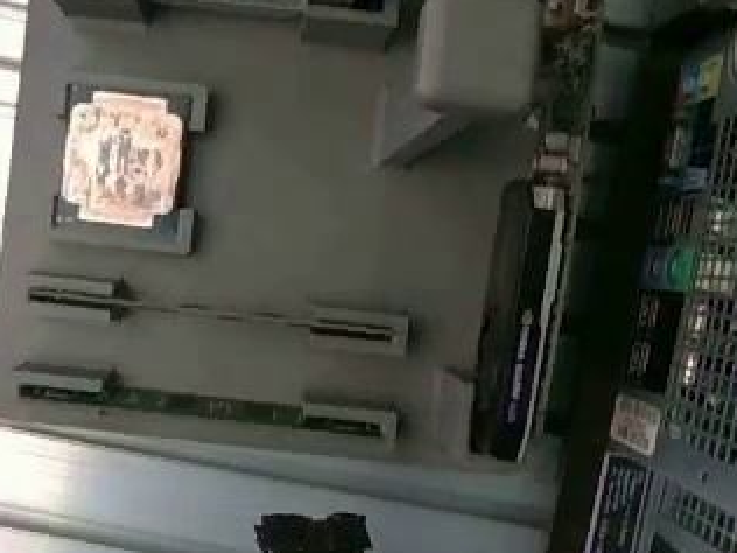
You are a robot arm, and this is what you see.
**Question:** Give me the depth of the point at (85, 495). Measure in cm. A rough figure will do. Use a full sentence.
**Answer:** The point at (85, 495) lies at roughly 36 cm from the camera.

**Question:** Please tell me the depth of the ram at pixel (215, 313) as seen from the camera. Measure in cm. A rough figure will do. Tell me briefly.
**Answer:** The ram at pixel (215, 313) sits 33 cm from the camera.

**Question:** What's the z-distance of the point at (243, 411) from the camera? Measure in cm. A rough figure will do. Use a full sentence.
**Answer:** Judging by eye, the point at (243, 411) is 35 cm from the camera.

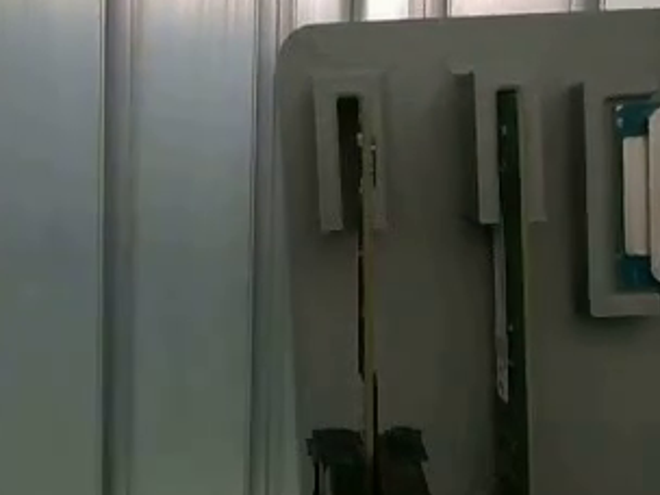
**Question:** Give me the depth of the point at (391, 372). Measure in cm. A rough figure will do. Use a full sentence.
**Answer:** The point at (391, 372) lies at roughly 22 cm from the camera.

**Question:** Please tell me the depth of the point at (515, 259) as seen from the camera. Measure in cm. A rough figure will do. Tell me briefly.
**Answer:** The point at (515, 259) sits 19 cm from the camera.

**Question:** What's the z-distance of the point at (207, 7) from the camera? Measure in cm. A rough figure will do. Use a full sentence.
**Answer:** Judging by eye, the point at (207, 7) is 22 cm from the camera.

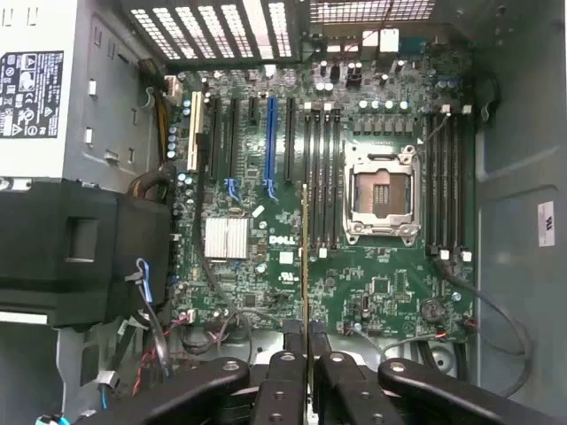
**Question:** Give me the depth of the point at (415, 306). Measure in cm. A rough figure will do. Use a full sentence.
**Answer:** The point at (415, 306) lies at roughly 35 cm from the camera.

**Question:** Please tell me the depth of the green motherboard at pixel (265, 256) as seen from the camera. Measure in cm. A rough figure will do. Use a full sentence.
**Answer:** The green motherboard at pixel (265, 256) sits 37 cm from the camera.

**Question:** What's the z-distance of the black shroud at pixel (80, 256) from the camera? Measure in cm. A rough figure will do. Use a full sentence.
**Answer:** Judging by eye, the black shroud at pixel (80, 256) is 25 cm from the camera.

